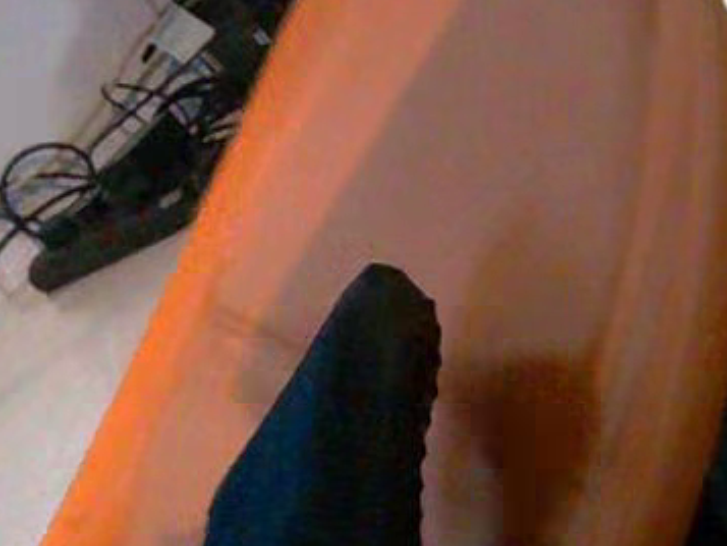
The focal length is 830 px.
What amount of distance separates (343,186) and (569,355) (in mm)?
115

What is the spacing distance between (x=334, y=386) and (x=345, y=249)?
0.11 m

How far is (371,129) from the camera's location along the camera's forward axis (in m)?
0.19

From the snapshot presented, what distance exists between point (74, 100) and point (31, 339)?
0.937ft

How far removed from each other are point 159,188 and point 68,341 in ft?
0.43

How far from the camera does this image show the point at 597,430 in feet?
0.23

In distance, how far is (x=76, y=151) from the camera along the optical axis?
79.8 centimetres

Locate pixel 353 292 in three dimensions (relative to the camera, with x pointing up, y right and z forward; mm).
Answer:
(-2, -1, 92)

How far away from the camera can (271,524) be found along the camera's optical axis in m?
0.07

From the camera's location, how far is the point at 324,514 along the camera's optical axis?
2.51 inches

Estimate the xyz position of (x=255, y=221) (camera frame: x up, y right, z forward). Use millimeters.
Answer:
(15, -29, 227)

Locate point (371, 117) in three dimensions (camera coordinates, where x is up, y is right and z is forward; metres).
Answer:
(0.036, 0.002, 0.188)

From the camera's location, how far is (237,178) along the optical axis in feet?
0.81

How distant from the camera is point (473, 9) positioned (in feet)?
0.52

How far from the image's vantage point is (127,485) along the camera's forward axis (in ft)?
0.72

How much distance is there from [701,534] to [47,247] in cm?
72.2

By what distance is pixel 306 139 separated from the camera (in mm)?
216
